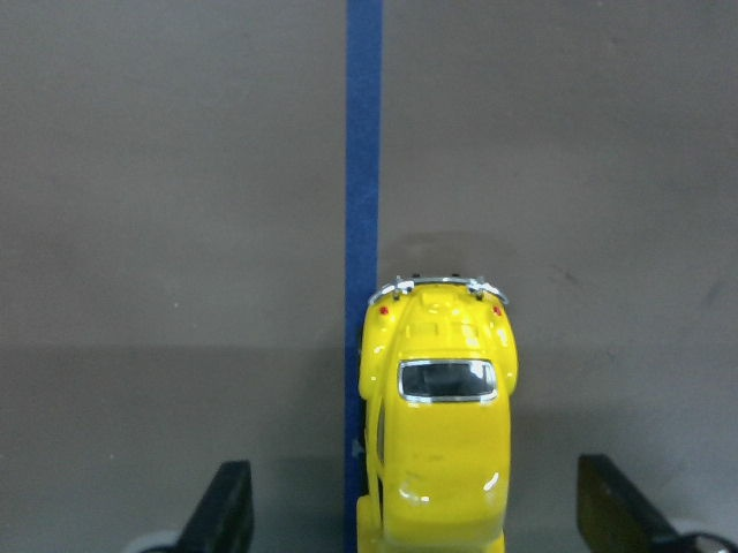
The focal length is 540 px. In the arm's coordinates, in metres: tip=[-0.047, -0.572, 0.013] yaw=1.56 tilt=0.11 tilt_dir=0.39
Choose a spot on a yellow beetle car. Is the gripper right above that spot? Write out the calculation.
Yellow beetle car: at (439, 354)
Spot straight below the gripper: (410, 469)
Error right in the picture: about 0.007 m
Error up in the picture: about 0.041 m
Picture right, in the arm's axes = (cos(yaw), sin(yaw)) = (cos(1.56), sin(1.56)) = (0.011, 1.000)
Picture up, in the arm's axes = (-sin(yaw), cos(yaw)) = (-1.000, 0.011)
Move = error right * picture right + error up * picture up = 0.007 * (0.011, 1.000) + 0.041 * (-1.000, 0.011) = (-0.041, 0.007) m
Target = tip + move = (-0.047, -0.572) + (-0.041, 0.007) = (-0.088, -0.565) m
Distance to move = sqrt((-0.041)^2 + 0.007^2) = 0.042 m
Lined up (within 0.02 m)? 0.042 >= 0.02, so no
